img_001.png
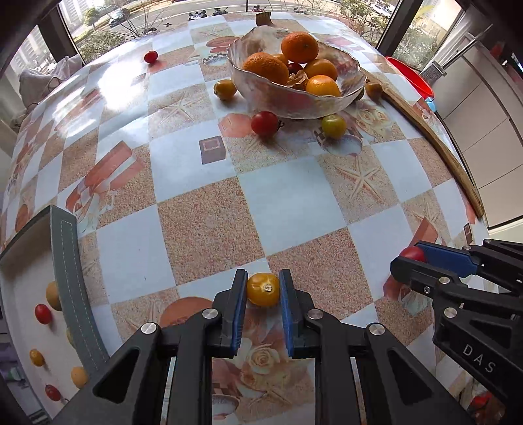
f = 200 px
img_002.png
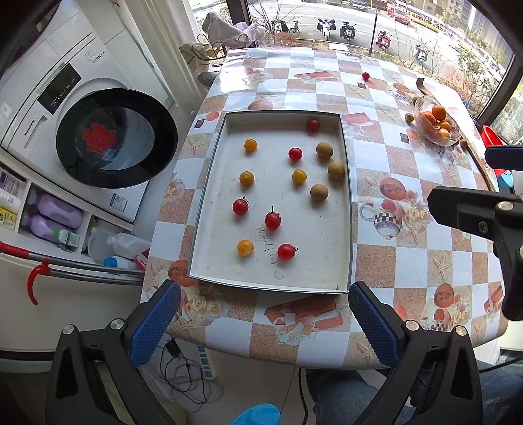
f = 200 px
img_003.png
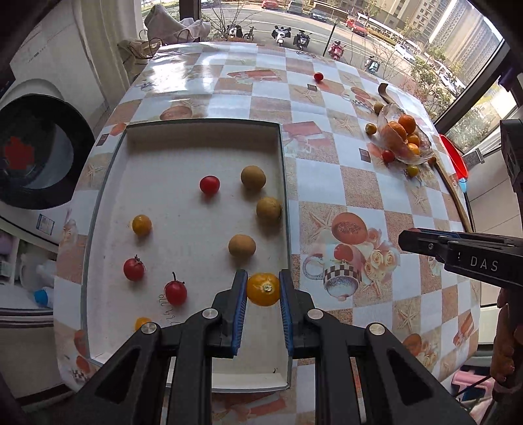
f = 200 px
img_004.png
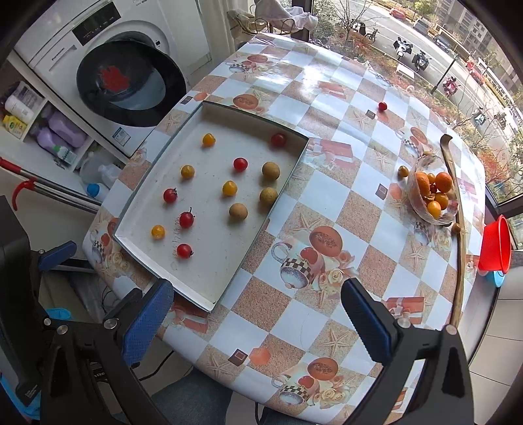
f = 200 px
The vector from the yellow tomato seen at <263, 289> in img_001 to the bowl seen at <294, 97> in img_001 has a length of 12.6 cm.
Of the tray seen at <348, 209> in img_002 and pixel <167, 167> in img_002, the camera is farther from pixel <167, 167> in img_002.
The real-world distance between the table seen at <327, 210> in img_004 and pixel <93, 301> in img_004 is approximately 125.0 cm.
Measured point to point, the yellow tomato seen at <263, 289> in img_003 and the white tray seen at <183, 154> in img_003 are 20.1 cm apart.
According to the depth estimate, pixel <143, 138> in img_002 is 58.1 cm from the camera.
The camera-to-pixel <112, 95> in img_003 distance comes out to 68.4 cm.
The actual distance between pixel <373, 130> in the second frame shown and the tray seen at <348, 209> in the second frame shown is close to 19.9 cm.
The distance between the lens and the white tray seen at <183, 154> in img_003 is 23.0 cm.
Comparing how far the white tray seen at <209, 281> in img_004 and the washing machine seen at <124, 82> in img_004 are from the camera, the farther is the washing machine.
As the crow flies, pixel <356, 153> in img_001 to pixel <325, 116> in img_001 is 4.4 cm.
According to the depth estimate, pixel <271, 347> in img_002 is 23.3 cm from the camera.
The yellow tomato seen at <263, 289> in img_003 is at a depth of 10.9 cm.
